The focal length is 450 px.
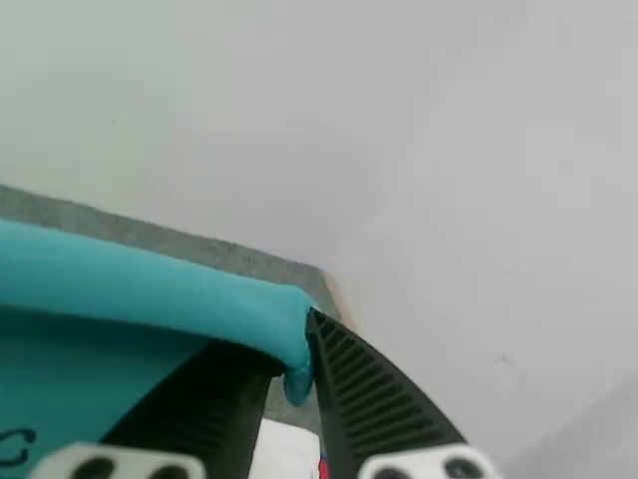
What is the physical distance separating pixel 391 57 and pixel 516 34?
0.166m

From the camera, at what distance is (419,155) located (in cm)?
68.3

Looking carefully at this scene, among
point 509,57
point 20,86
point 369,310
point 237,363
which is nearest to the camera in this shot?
point 237,363

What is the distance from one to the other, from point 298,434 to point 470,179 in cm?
41.4

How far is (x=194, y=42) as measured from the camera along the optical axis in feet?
1.670

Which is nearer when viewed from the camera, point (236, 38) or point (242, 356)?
point (242, 356)

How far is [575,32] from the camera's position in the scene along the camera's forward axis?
1.842 feet

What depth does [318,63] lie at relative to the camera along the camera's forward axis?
57.0 cm

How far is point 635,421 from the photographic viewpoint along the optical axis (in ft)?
2.013

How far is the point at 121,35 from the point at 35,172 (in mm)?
197

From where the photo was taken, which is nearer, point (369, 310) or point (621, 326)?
point (621, 326)

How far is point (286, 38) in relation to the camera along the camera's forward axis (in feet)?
1.760

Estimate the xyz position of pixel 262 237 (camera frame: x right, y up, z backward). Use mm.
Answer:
(-85, -1, -725)

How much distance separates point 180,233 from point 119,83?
22.4 centimetres

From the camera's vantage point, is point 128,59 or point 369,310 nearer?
point 128,59

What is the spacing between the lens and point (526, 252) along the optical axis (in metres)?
0.616

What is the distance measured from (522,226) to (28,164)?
0.629m

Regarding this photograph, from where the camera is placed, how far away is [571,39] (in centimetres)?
56.4

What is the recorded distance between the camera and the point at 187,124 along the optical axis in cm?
57.0

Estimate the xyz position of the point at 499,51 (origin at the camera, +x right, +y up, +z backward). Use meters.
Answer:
(0.246, 0.248, -0.607)

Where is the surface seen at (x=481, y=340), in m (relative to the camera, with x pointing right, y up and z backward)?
(0.246, -0.154, -0.671)

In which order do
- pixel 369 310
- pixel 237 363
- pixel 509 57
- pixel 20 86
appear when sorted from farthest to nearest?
1. pixel 369 310
2. pixel 509 57
3. pixel 20 86
4. pixel 237 363

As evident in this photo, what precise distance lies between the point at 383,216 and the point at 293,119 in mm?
221
